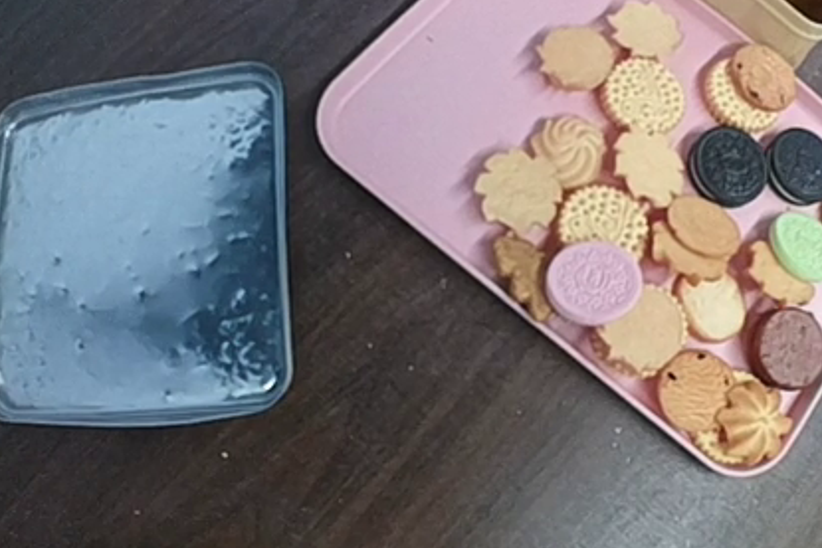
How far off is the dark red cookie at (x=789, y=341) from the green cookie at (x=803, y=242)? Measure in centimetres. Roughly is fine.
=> 6 centimetres
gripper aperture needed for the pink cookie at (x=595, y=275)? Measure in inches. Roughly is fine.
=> 2 inches
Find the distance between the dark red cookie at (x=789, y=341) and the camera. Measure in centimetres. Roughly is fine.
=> 32 centimetres
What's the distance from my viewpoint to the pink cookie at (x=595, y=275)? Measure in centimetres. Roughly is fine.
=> 31 centimetres
